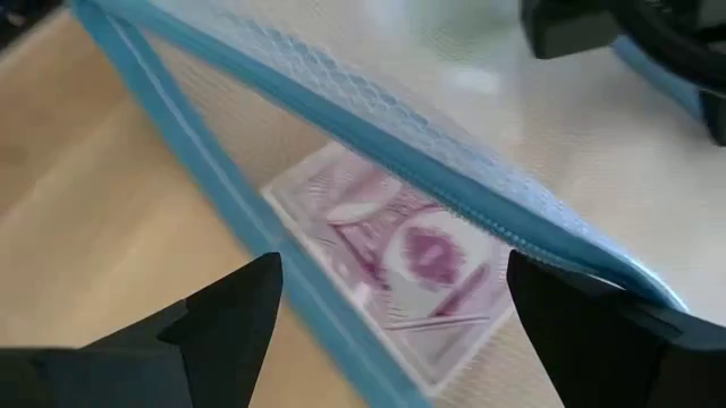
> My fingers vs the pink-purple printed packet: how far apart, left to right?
About 0.5 cm to the right.
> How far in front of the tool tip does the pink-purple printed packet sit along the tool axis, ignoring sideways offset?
Roughly 3.4 cm.
